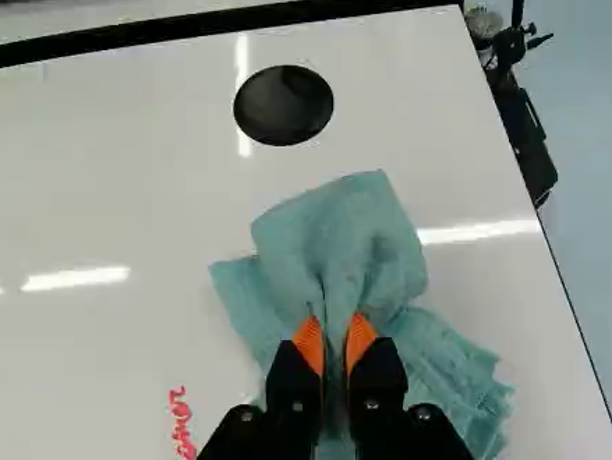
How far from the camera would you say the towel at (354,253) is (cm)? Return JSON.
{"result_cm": 15.5}
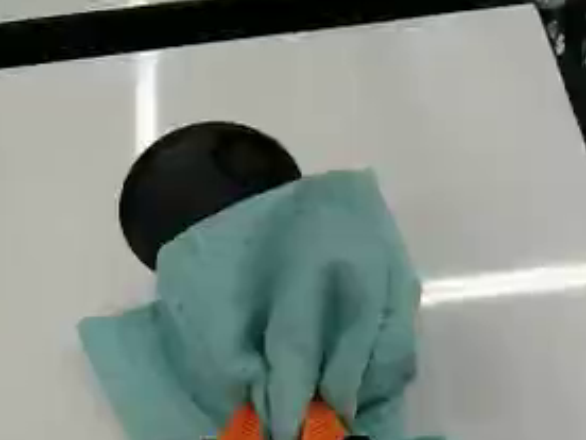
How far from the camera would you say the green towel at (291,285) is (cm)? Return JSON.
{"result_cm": 15.6}
